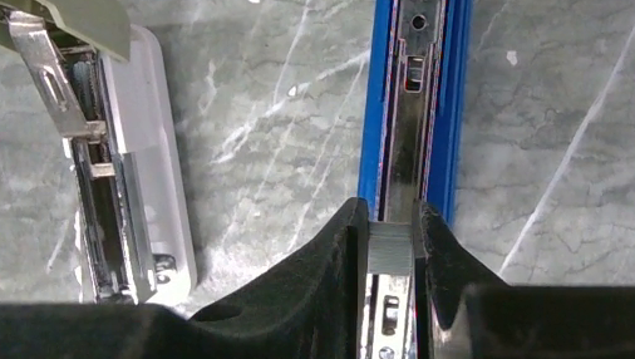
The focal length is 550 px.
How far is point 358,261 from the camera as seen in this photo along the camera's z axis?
128 millimetres

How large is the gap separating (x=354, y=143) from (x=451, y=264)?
107mm

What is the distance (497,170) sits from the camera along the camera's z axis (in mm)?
189

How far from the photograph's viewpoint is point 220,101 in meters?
0.21

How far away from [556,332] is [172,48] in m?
0.20

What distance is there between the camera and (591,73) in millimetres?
174

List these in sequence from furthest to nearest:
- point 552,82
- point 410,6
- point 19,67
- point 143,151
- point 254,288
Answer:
point 19,67 → point 143,151 → point 552,82 → point 410,6 → point 254,288

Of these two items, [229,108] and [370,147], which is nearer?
[370,147]

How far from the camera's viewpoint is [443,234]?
116mm

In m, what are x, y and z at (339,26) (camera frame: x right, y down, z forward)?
(0.008, -0.054, 0.192)

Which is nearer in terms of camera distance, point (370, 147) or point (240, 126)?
point (370, 147)

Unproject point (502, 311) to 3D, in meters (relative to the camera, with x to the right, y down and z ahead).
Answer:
(0.012, 0.008, 0.033)

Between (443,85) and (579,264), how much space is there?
3.43 inches

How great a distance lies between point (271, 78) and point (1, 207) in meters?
0.12

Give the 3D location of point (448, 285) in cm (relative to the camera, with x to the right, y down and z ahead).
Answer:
(2.1, 1.7, 8.7)

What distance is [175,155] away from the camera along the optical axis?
0.694ft

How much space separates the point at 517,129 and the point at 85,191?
0.15 metres

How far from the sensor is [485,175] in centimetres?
19.0

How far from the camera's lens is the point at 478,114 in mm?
186

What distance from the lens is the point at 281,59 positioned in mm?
199

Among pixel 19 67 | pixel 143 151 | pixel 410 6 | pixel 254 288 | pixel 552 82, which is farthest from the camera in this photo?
pixel 19 67

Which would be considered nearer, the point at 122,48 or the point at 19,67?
the point at 122,48

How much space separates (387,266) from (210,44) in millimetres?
104
